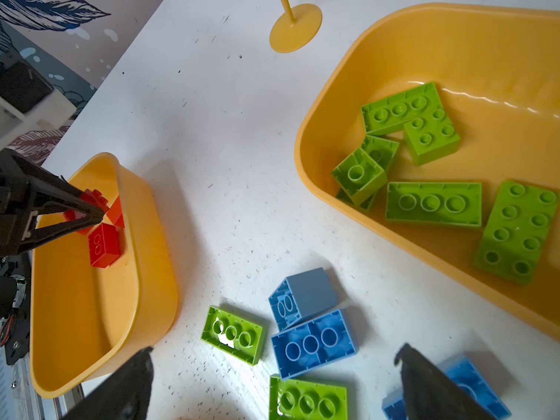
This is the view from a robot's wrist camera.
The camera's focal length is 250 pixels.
Question: If the red lego @ (104, 247) were knocked directly away from the green lego @ (519, 223), would it slide toward the left or right edge of the picture?
Answer: left

Question: If a sensor reports each object's distance from the lens in meters, which reading would be lower, the blue brick @ (462, 373) or the red lego @ (104, 247)?
Answer: the blue brick

Question: Would a gripper entering from the left border of the photo reach the green lego @ (519, 223) sooner than one entering from the right border?
Answer: no

Question: If a cursor moved straight across the picture from right to left, would it pass the blue brick @ (462, 373) before the red lego @ (104, 247)?
Answer: yes

Question: In the OpenGL convention, where the camera looks down the negative z axis, which object has the more negative z value, the blue lego @ (317, 341) or the red lego @ (104, 247)?
Answer: the red lego

Question: If the frame stays fixed, which way must the picture move to put the blue brick @ (462, 373) in the centre, left or right?
Answer: left

